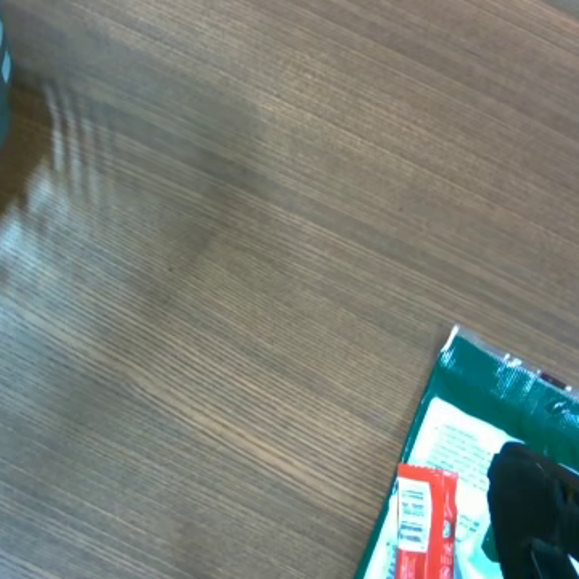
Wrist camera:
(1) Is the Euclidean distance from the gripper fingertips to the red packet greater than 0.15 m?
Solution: yep
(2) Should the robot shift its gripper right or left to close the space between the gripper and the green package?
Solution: right
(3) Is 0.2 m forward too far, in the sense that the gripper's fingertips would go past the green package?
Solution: yep
